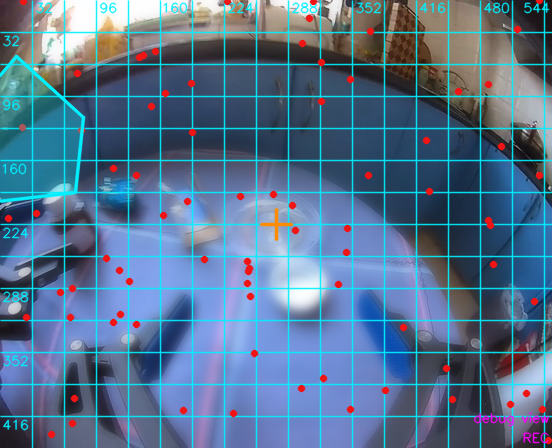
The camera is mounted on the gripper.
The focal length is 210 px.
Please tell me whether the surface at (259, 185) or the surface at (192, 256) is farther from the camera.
The surface at (259, 185).

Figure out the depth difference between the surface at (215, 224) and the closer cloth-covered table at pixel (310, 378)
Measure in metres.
About 0.075m.

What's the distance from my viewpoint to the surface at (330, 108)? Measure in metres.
About 0.369m.

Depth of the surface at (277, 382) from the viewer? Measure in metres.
About 0.105m.

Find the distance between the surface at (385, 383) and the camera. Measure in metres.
About 0.103m.

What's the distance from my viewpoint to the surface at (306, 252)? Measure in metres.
About 0.172m.

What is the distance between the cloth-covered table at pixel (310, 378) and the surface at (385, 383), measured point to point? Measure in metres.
About 0.055m.

